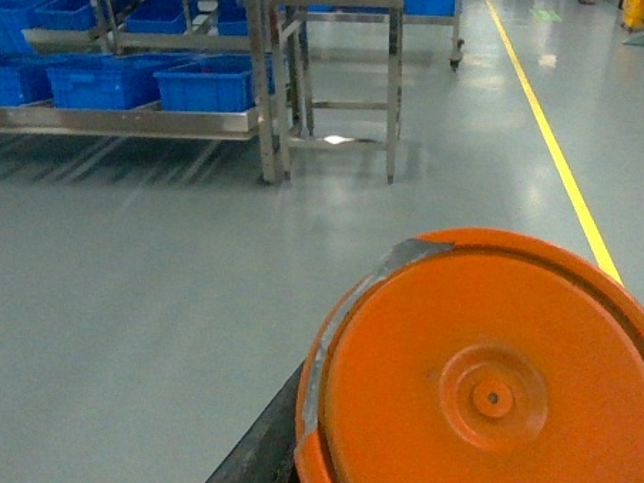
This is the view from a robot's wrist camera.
Input: camera-to-point column 187, row 81 minus camera-to-point column 332, row 334, in mm? A rough figure will do.
Output: About 2217 millimetres.
Input: Work out which of point column 372, row 442 and point column 254, row 104 is closer to the camera.
Output: It's point column 372, row 442.
Input: What's the distance to point column 156, row 90 from the camera position, in mm? A rough figure will do.
Output: Close to 2607 millimetres.
Input: Guess how far point column 509, row 251 is from the lens. Measure in mm. A rough figure will do.
Output: 66 millimetres from the camera.
Input: In this picture, how far from the camera is point column 600, row 315, in mm? A rough figure will do.
Output: Looks like 64 millimetres.
Input: dist point column 600, row 315 to point column 509, row 251, in mm? A rough figure will do.
Output: Around 13 millimetres, point to point.
Input: how far away is point column 156, row 90 from point column 372, row 442
Measure in mm. A rough figure will do.
Output: Somewhere around 2732 millimetres.
